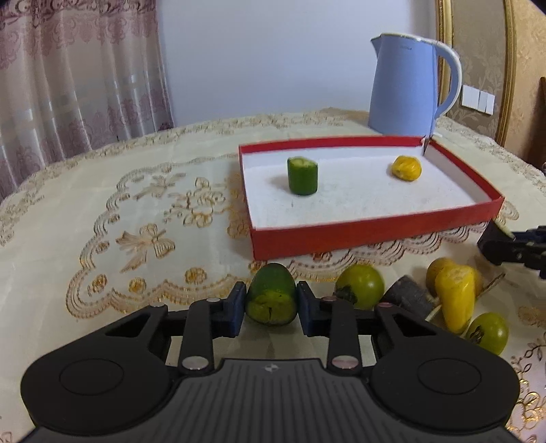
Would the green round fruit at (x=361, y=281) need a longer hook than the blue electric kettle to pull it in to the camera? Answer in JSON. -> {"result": "no"}
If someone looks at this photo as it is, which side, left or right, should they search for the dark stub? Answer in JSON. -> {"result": "right"}
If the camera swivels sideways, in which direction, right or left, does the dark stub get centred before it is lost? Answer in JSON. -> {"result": "right"}
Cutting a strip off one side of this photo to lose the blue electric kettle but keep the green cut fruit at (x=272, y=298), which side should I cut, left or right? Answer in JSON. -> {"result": "right"}
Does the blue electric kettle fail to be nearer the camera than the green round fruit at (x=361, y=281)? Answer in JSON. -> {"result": "yes"}
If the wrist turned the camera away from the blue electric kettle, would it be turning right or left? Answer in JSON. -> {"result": "left"}
